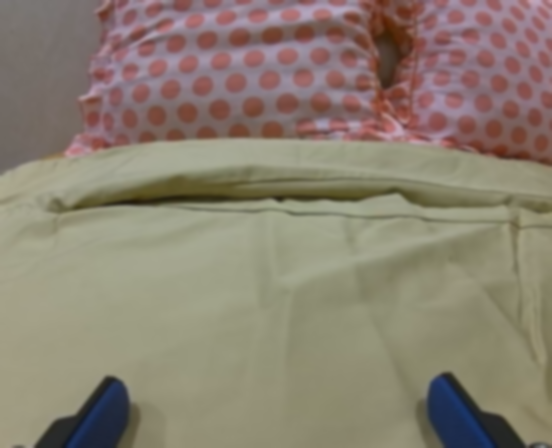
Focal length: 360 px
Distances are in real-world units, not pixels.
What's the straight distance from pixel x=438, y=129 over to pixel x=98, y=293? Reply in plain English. ~19.1 in
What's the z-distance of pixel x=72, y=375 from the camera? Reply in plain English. That's 4.5 in.
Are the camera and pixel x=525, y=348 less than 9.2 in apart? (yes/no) yes
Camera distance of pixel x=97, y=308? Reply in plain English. Depth: 6.0 in.
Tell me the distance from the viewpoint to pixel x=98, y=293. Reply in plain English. 6.5 in from the camera.
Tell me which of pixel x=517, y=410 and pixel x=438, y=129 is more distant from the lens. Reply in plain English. The farther one is pixel x=438, y=129.
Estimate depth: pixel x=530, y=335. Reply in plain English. 5.0 in from the camera.
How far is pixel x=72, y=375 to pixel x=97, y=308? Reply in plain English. Close to 1.7 in.
